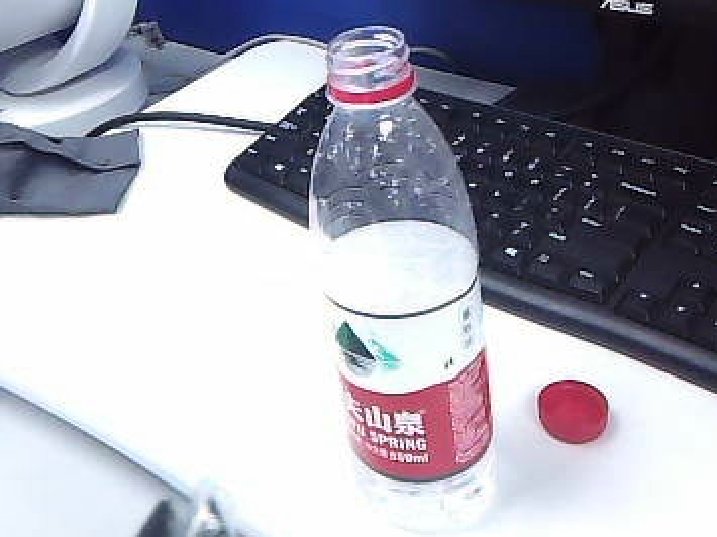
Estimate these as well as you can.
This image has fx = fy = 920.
how wide the bottle is in mm? A rough figure will do.

Around 59 mm across.

Say the depth of the worktop. Answer in mm. A rough figure will do.

It's about 537 mm away.

Which one is more in the foreground, the cap or the bottle?

Closer: the bottle

Set the gripper width for the cap: how wide is it in mm? A rough figure will do.

32 mm or so.

